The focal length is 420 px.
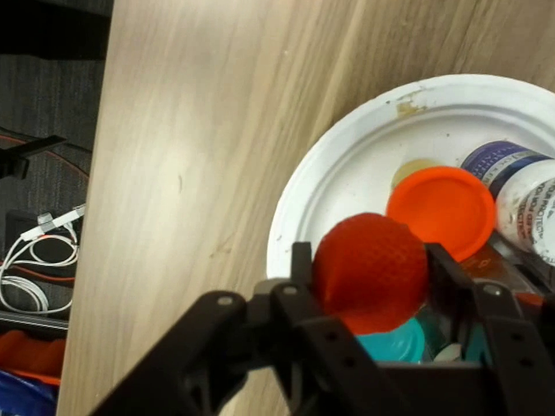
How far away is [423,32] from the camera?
0.230m

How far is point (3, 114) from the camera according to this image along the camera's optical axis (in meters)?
1.336

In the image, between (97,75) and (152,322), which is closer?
(152,322)

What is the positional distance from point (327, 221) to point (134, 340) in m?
0.162

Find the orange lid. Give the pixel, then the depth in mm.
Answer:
[441, 211], 206 mm

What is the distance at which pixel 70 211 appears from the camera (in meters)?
1.435

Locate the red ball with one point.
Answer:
[367, 283]

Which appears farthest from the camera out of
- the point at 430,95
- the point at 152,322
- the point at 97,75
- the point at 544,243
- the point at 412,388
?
the point at 97,75

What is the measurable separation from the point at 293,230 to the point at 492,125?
129mm

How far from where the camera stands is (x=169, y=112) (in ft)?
0.818

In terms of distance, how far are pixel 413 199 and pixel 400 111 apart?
0.051 m

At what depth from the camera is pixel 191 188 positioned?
0.264m

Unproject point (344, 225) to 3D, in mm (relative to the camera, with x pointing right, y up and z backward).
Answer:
(25, -7, -157)

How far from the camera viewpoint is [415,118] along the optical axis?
0.755 feet

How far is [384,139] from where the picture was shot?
0.800ft

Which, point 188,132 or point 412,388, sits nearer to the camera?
point 412,388

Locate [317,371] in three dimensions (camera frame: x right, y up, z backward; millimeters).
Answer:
(8, -34, -87)

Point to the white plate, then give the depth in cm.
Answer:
(341, 179), 25.4 cm

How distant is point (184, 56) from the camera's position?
0.239m

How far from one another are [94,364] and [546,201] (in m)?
0.304
